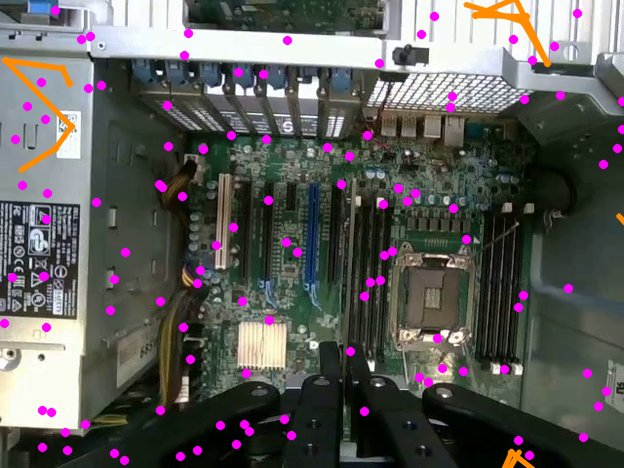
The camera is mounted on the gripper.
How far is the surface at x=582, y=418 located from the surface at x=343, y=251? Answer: approximately 228 mm
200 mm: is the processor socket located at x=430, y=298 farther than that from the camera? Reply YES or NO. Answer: YES
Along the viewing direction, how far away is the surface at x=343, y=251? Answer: approximately 356 mm
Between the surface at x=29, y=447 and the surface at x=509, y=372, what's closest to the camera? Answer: the surface at x=29, y=447
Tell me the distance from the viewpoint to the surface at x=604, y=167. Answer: approximately 280 mm
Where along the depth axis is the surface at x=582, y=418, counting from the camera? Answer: approximately 292 mm
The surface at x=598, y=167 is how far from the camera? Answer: approximately 285 mm
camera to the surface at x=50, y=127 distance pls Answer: approximately 209 mm
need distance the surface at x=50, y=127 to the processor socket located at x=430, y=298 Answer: approximately 319 mm
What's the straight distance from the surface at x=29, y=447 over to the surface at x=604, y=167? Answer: approximately 449 mm
